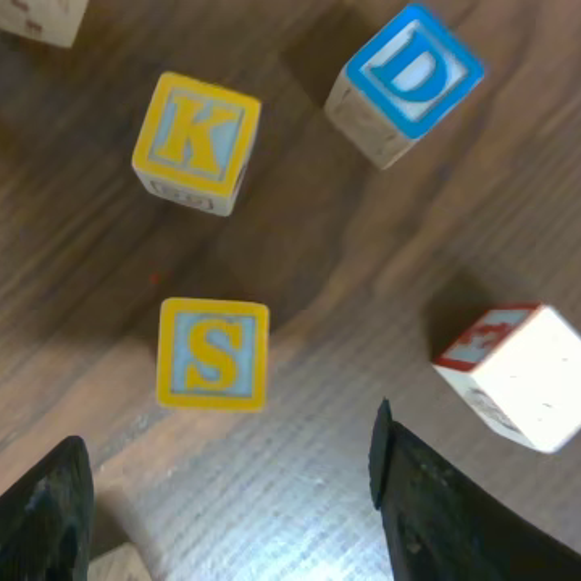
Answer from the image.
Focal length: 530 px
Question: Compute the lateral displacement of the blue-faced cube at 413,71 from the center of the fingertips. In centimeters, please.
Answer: 5.5 cm to the right

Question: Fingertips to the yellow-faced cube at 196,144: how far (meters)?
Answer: approximately 0.093 m

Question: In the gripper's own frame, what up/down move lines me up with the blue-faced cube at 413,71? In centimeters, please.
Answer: 6.6 cm up

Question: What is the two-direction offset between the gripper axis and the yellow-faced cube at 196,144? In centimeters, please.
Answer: 0.7 cm to the left and 4.7 cm up

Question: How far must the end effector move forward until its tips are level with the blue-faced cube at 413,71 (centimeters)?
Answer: approximately 9.0 cm

